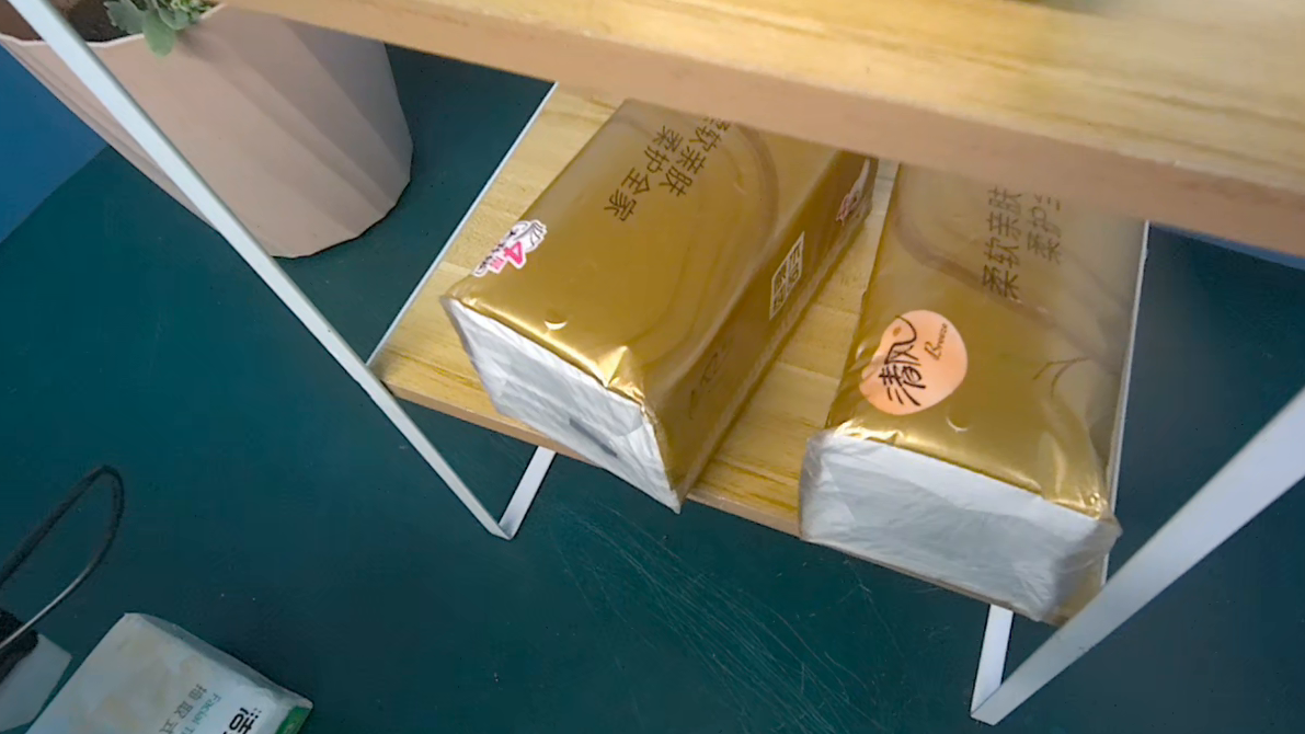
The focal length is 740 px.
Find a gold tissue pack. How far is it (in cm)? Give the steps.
Position in the image: (958, 484)
Endpoints: (852, 342), (1117, 430)
Apparent span = sqrt((1117 - 852)^2 + (430 - 342)^2) = 279 px
Actual span ≈ 7.4 cm
Distance from the camera = focal length * actual span / apparent span = 740 * 7.4 / 279 = 19.6 cm
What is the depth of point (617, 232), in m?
0.23
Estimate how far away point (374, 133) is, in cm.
50.0
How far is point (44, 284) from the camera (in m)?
0.55
